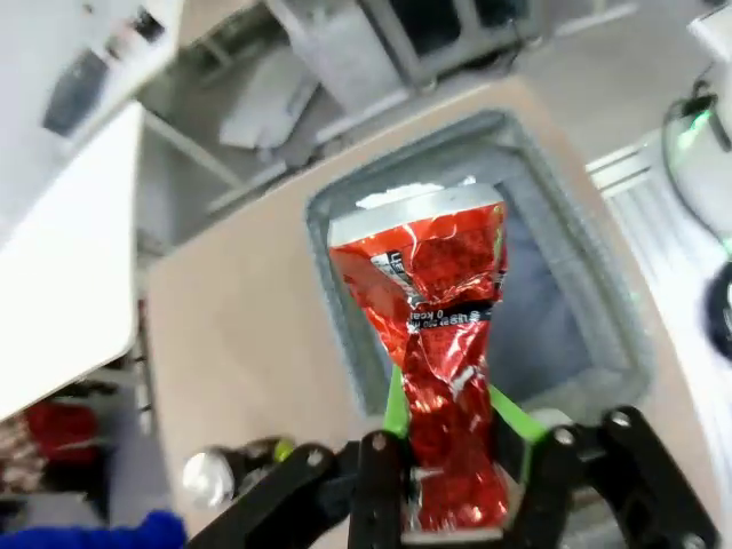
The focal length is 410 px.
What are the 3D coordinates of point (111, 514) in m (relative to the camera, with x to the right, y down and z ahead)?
(-1.275, 1.170, 1.564)

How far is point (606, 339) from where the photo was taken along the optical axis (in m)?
0.319

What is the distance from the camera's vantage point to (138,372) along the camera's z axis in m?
1.699

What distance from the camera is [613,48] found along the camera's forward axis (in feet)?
4.397

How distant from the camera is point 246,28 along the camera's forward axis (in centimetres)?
214.2

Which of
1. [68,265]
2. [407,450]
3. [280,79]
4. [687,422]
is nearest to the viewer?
[407,450]

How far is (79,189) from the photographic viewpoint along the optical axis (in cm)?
83.4

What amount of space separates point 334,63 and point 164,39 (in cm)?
62.5

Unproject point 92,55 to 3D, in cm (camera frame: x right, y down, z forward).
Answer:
(-98.2, -80.8, 109.7)

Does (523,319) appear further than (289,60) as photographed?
No

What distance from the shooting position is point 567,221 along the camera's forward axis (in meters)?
0.312

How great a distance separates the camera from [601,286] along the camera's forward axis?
321 mm

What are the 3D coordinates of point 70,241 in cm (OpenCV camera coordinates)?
(-67.4, -8.8, 77.6)

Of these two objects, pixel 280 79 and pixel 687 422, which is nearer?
pixel 687 422

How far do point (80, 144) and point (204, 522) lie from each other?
1.290 m

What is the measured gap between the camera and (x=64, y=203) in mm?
853

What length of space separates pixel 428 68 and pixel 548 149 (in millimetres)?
1332

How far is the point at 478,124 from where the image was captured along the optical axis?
0.361 metres

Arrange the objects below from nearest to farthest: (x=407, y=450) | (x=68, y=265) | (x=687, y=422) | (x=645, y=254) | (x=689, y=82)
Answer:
(x=407, y=450)
(x=687, y=422)
(x=645, y=254)
(x=68, y=265)
(x=689, y=82)

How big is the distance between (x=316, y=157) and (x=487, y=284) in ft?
5.521

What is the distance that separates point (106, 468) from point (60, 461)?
267 mm

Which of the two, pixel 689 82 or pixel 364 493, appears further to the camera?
pixel 689 82
